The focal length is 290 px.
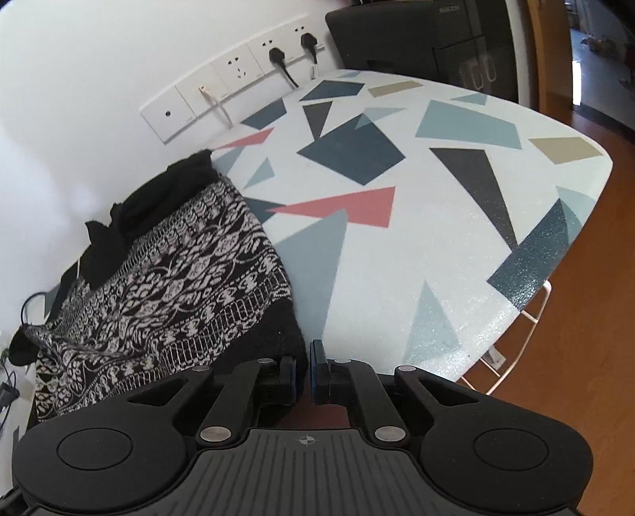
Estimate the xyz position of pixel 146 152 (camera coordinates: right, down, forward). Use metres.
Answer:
(-0.331, -0.262, 0.538)

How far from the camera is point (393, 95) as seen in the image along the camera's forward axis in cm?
39.8

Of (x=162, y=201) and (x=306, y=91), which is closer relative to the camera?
(x=162, y=201)

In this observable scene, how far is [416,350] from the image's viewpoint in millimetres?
179

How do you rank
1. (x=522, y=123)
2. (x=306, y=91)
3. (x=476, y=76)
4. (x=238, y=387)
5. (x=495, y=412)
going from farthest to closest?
(x=306, y=91) → (x=476, y=76) → (x=522, y=123) → (x=238, y=387) → (x=495, y=412)

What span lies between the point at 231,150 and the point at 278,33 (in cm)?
31.6

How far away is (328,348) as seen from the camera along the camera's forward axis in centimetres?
20.6

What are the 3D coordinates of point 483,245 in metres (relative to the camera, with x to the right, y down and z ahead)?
(0.139, -0.022, 0.198)

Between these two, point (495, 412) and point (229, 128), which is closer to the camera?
point (495, 412)

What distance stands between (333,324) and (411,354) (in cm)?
6.3

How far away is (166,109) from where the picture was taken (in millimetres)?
504

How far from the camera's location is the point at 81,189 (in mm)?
503

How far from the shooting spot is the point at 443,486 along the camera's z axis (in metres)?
0.039

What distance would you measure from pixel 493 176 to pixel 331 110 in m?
0.307

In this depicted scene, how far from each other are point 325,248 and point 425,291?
0.099m

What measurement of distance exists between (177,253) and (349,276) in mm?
220

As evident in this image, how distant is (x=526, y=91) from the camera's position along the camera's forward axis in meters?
0.537

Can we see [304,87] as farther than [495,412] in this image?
Yes

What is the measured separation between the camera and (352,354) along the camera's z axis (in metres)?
0.196

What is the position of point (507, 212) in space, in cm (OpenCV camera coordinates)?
(17.3, -5.2, 20.3)

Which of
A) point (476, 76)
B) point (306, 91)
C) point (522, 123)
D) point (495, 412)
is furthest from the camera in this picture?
point (306, 91)

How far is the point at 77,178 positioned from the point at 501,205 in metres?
0.727

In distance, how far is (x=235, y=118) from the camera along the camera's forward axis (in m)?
0.586
